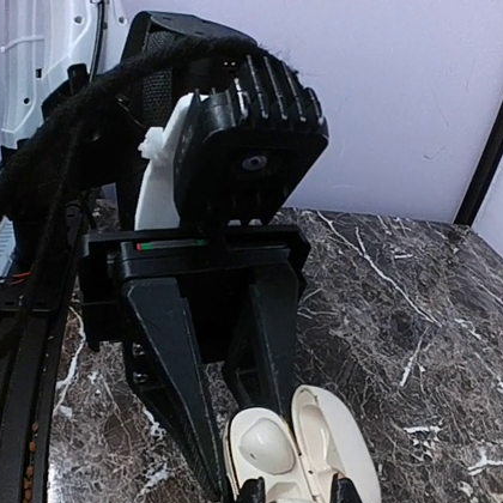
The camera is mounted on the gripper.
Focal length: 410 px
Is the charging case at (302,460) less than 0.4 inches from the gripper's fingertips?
no
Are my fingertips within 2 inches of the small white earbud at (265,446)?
yes
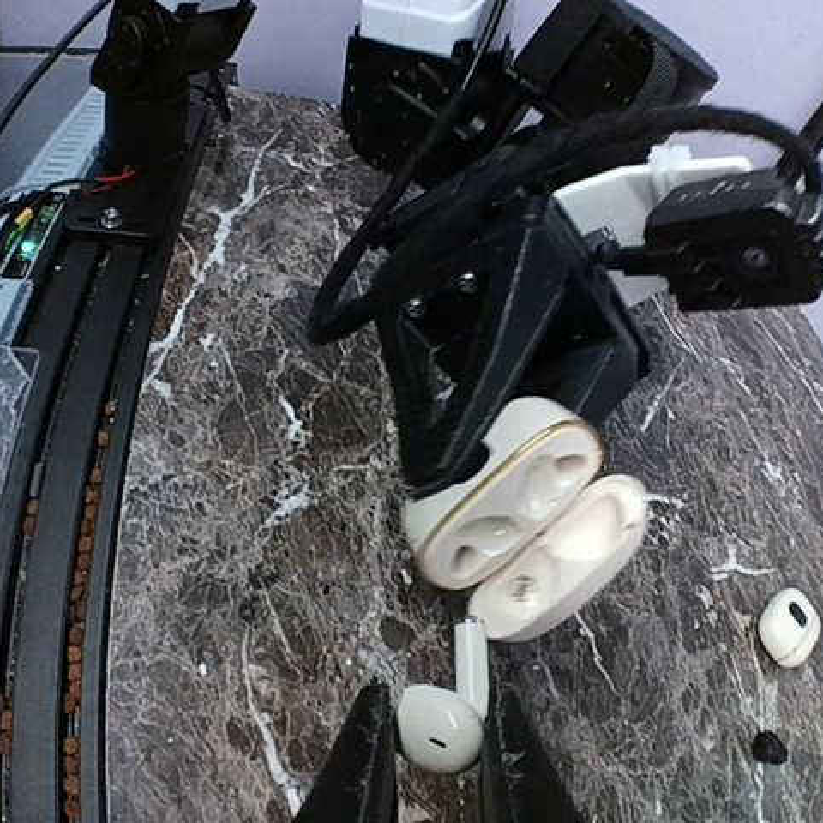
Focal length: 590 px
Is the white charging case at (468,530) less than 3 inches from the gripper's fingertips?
yes
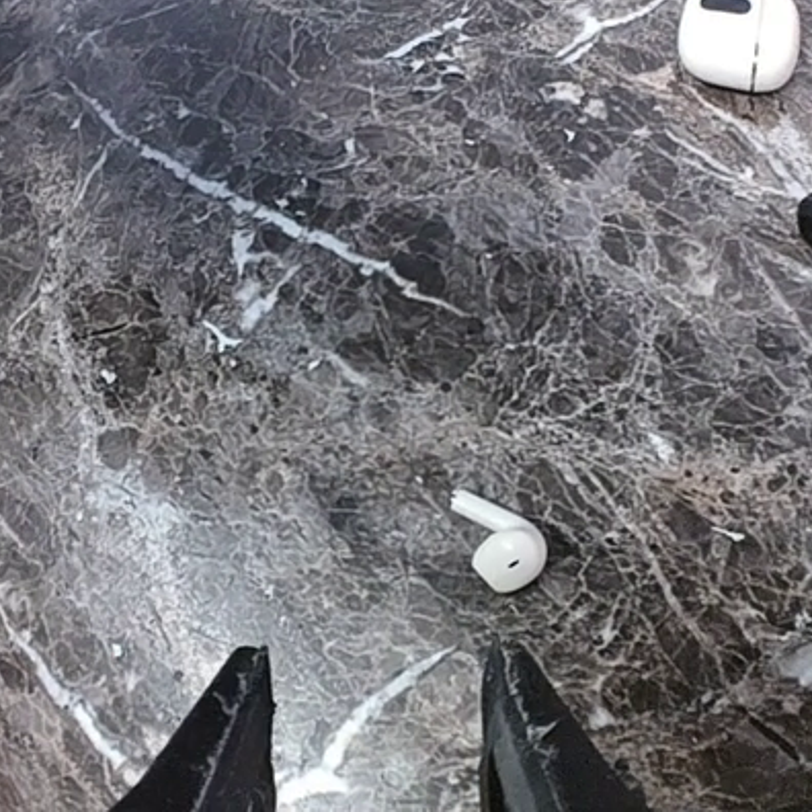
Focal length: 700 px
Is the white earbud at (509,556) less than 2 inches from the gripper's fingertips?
no
